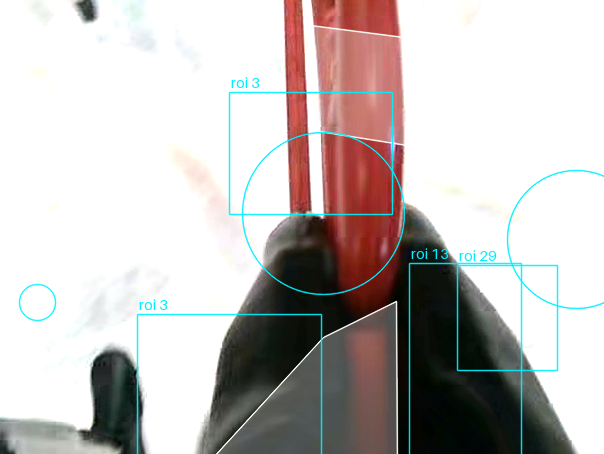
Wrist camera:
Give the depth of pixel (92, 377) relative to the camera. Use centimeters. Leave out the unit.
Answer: 56.6
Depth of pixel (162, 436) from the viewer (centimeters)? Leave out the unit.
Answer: 67.1
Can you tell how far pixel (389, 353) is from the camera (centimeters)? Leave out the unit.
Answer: 6.5
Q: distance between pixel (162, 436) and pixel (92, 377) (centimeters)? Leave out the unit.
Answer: 16.8
